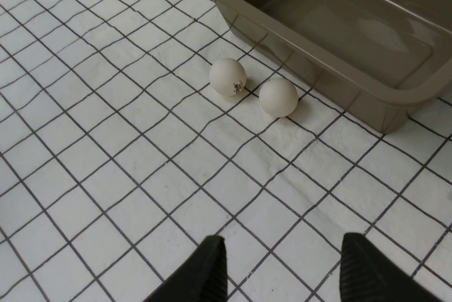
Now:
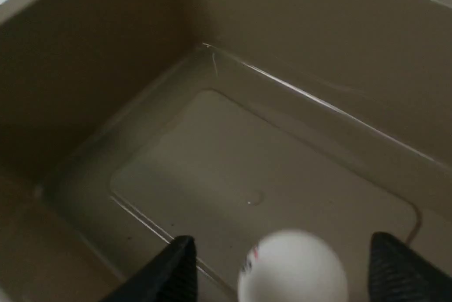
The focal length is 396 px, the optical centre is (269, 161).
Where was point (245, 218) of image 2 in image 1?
[339, 50]
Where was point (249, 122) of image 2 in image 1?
[344, 10]
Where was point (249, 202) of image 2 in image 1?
[341, 44]
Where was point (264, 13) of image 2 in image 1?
out of view
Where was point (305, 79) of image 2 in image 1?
out of view
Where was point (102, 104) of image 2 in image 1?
out of view
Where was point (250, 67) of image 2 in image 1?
out of view
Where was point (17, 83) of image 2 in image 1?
out of view
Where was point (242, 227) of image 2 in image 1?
[337, 54]
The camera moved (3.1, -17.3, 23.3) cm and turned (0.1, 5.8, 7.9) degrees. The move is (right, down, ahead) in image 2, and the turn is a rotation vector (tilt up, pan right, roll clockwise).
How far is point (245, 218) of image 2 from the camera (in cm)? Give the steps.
In image 1: (339, 50)
Lens distortion: small
Without the rotation = (339, 50) rotated by (-0.1, -5.8, -7.9) degrees = (283, 46)
Disparity in y = 46 − 218 = -172 px
Pixels from centre = 46 − 161 = -115 px
Depth = (focal length × move down − pixels from centre × move ahead) / disparity = (396 × (-17.3) − (-115) × 23.3) / (-172) = (-6850.8 − (-2679.5)) / (-172) = -4171.3 / (-172) = 24.3 cm
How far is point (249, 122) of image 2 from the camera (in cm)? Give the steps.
In image 1: (344, 10)
Lens distortion: small
Without the rotation = (344, 10) rotated by (-0.1, -5.8, -7.9) degrees = (282, 6)
Disparity in y = 6 − 122 = -116 px
Pixels from centre = 6 − 161 = -155 px
Depth = (focal length × move down − pixels from centre × move ahead) / disparity = (396 × (-17.3) − (-155) × 23.3) / (-116) = (-6850.8 − (-3611.5)) / (-116) = -3239.3 / (-116) = 27.9 cm
